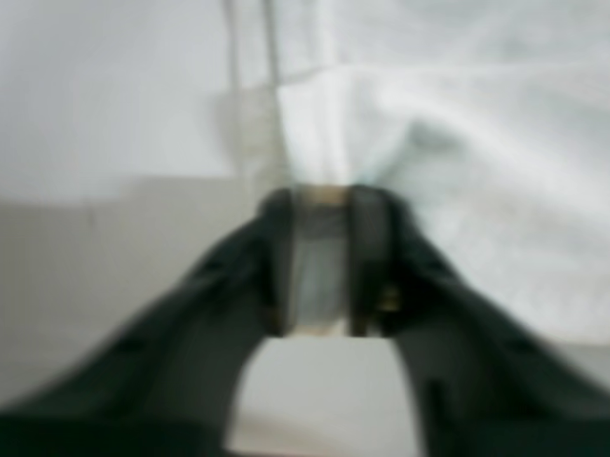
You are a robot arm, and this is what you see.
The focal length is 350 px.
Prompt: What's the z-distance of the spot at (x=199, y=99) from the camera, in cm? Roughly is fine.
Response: Its depth is about 11 centimetres.

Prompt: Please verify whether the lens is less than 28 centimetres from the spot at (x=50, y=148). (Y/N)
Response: Y.

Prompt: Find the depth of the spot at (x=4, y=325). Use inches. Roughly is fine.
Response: About 6 inches.

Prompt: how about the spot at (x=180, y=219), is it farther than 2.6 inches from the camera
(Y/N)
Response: Y.

